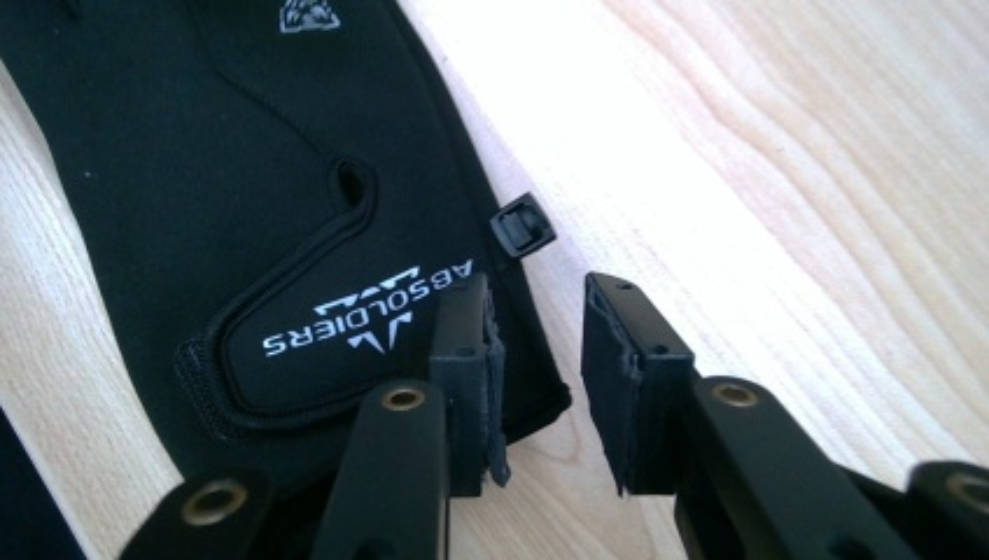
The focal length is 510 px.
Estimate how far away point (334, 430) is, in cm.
10.0
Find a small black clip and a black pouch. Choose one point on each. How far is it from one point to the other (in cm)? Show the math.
Small black clip: pixel (521, 225), depth ~ 11.5 cm
Black pouch: pixel (276, 185), depth ~ 13.3 cm
Difference across the image ~ 6.4 cm
Depth difference = 13.3 - 11.5 = 1.8 cm
Distance = sqrt(difference across the image**2 + depth difference**2) = sqrt(6.4**2 + 1.8**2) = 6.6 cm
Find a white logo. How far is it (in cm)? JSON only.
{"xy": [376, 304], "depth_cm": 11.0}
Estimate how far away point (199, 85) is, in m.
0.136
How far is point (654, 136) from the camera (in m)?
0.171
